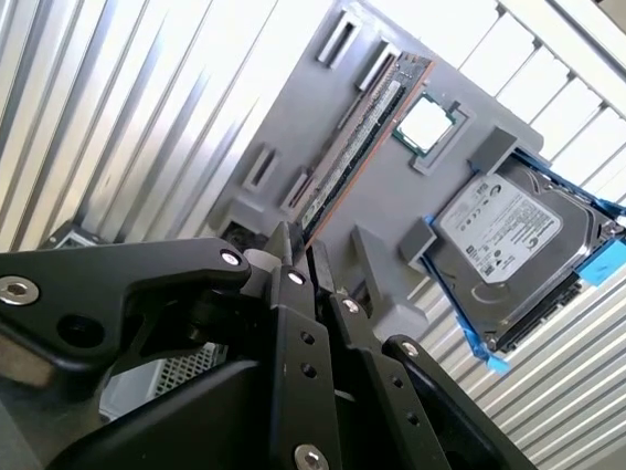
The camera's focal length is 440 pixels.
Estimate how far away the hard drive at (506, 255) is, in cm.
27.5
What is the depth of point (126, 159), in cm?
37.2
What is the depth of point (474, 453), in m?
0.09
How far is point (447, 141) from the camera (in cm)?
34.6
